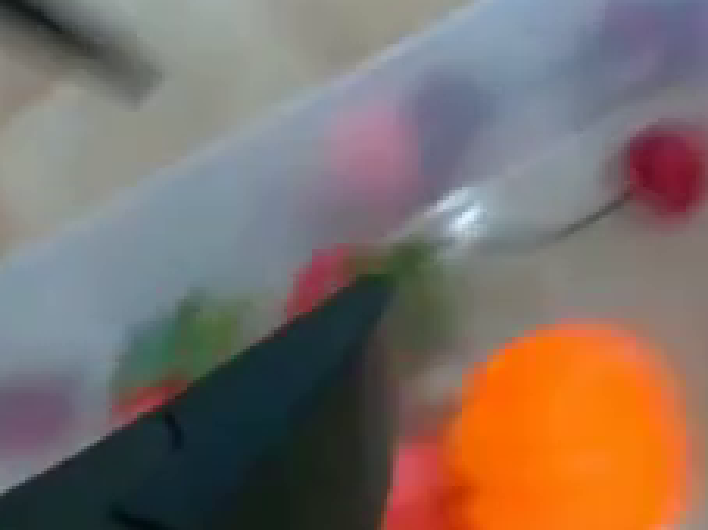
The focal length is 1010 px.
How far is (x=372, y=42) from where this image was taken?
269 millimetres

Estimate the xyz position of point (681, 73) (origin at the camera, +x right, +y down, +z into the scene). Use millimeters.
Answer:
(79, -46, 235)

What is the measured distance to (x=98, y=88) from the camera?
0.297 m

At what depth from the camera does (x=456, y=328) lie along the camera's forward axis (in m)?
0.253

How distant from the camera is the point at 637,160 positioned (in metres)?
0.220

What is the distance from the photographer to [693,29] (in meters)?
0.212

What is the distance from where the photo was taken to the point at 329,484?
0.084 metres

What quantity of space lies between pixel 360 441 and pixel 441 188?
0.562 ft

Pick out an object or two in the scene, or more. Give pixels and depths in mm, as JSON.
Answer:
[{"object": "orange ball", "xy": [562, 453], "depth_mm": 194}]

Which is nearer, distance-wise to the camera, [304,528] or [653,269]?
[304,528]

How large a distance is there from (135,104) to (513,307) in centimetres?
12.0

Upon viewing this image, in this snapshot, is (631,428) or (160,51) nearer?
(631,428)

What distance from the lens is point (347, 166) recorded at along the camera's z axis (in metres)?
0.224

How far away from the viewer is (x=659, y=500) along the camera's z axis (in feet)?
0.647

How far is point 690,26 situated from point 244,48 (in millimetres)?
125

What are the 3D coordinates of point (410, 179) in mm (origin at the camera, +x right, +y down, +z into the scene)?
(14, -21, 253)

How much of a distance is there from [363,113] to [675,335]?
3.68 inches

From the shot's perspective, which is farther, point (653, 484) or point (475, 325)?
point (475, 325)
